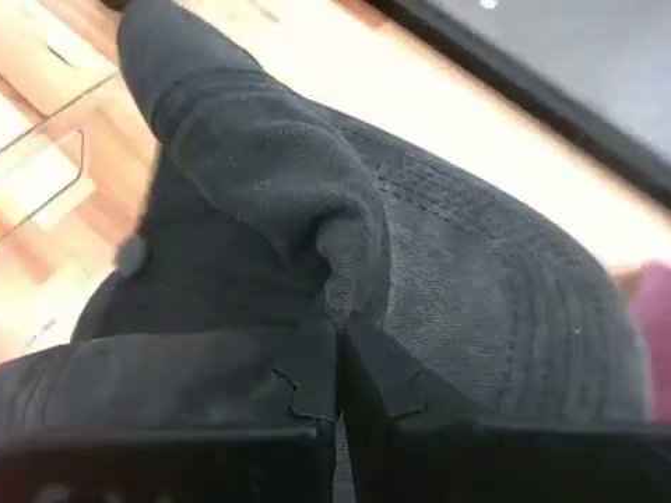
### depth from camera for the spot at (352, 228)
130 mm

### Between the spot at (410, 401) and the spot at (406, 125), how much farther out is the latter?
269 mm

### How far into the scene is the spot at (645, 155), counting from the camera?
355 mm

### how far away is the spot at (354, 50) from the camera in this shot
353 mm

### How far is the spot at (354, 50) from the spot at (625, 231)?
235 mm

